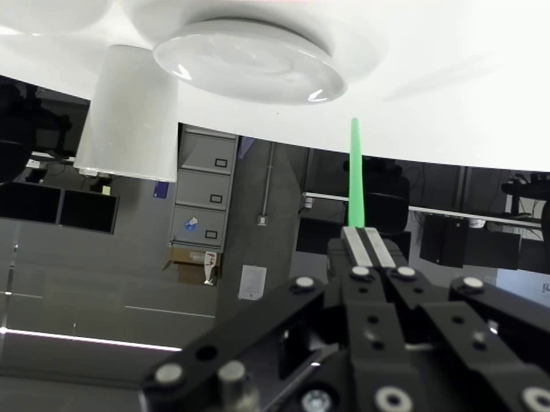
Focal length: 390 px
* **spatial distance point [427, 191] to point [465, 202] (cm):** 37.4
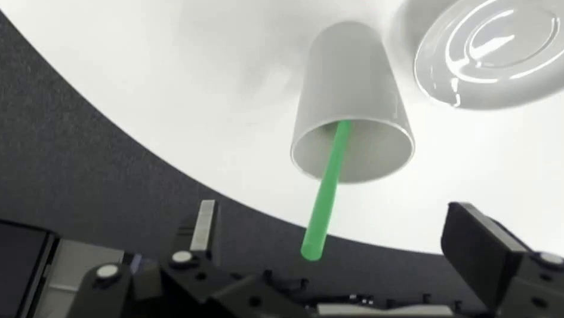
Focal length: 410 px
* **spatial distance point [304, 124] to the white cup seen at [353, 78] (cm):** 4.7
